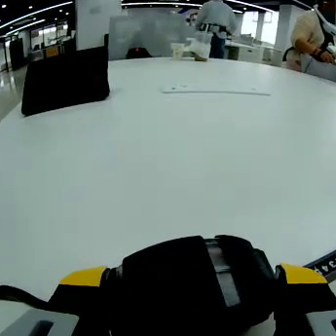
The extra depth of point (228,14) over the tape measure case @ (184,305) is 203.6cm.
Comparing point (266,158) with point (303,209), the object at greater depth is point (266,158).
Measured in 3D, the distance from point (303,209) to the tape measure case @ (184,305) is 19.5cm.
In camera coordinates, point (250,95) has a depth of 48.5cm.
Point (41,144) appears at a camera distance of 30.1cm.
The distance from the camera to point (166,22) is 94.4cm.
Point (88,144) has a depth from the camera of 29.5cm.
From point (266,158) to point (228,14) it is 279.6cm.
